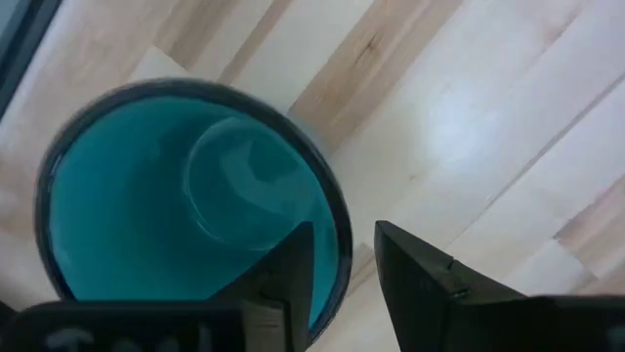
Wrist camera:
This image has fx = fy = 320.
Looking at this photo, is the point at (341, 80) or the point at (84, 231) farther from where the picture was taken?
The point at (341, 80).
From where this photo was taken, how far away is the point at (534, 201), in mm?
193 mm.
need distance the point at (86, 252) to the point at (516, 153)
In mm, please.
223 mm.
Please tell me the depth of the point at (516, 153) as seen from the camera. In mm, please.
187 mm.
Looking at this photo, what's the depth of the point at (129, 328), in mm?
36 mm.
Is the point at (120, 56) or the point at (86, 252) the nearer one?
The point at (86, 252).
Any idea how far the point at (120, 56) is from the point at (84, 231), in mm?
114 mm.
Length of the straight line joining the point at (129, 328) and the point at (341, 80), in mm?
168 mm.
